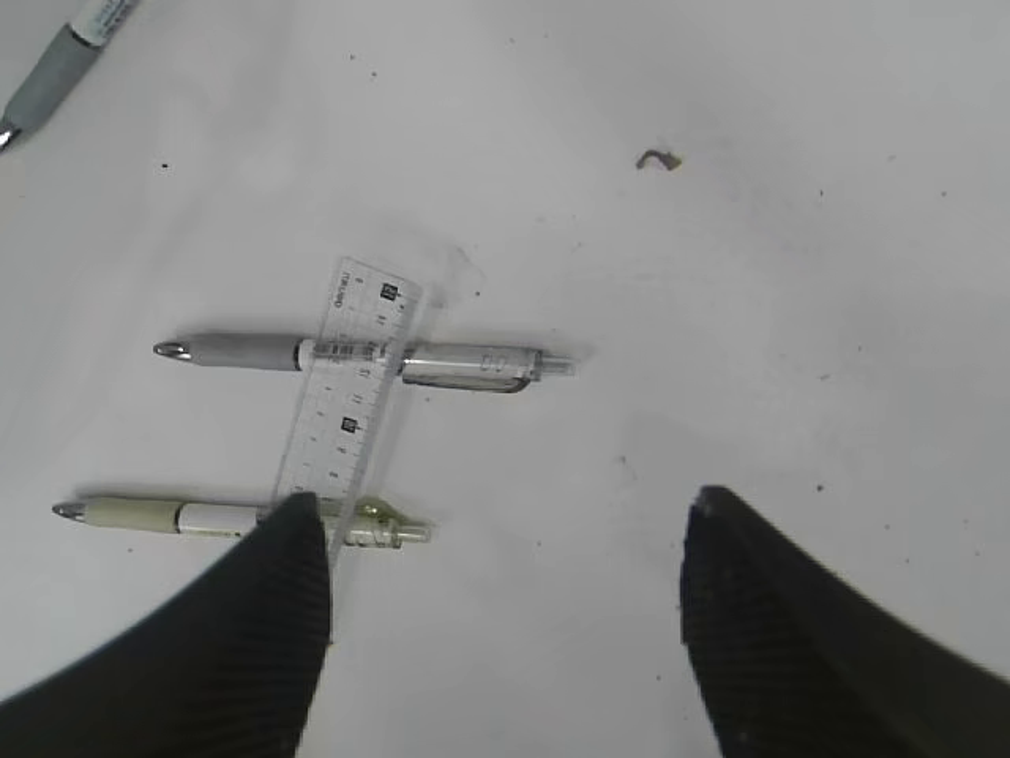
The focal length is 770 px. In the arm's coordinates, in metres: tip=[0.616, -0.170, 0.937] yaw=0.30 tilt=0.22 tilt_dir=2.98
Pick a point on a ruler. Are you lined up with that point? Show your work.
Ruler: at (373, 303)
Going straight down, the gripper lands at: (579, 287)
Error right in the picture ~ -0.071 m
Error up in the picture ~ -0.008 m
Picture right, in the arm's axes = (cos(yaw), sin(yaw)) = (cos(0.30), sin(0.30)) = (0.955, 0.296)
Picture up, in the arm's axes = (-sin(yaw), cos(yaw)) = (-0.296, 0.955)
Move = error right * picture right + error up * picture up = -0.071 * (0.955, 0.296) + (-0.008) * (-0.296, 0.955) = (-0.065, -0.029) m
Goal = tip + move = (0.616, -0.170) + (-0.065, -0.029) = (0.551, -0.199) m
Length of the move = sqrt((-0.065)**2 + (-0.029)**2) = 0.071 m
Lined up (within 0.02 m)? 0.071 >= 0.02, so no
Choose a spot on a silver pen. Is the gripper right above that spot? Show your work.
Silver pen: at (453, 367)
Going straight down, the gripper lands at: (579, 287)
Error right in the picture ~ -0.041 m
Error up in the picture ~ -0.027 m
Picture right, in the arm's axes = (cos(yaw), sin(yaw)) = (cos(0.30), sin(0.30)) = (0.955, 0.296)
Picture up, in the arm's axes = (-sin(yaw), cos(yaw)) = (-0.296, 0.955)
Move = error right * picture right + error up * picture up = -0.041 * (0.955, 0.296) + (-0.027) * (-0.296, 0.955) = (-0.031, -0.038) m
Goal = tip + move = (0.616, -0.170) + (-0.031, -0.038) = (0.585, -0.208) m
Length of the move = sqrt((-0.031)**2 + (-0.038)**2) = 0.049 m
Lined up (within 0.02 m)? 0.049 >= 0.02, so no
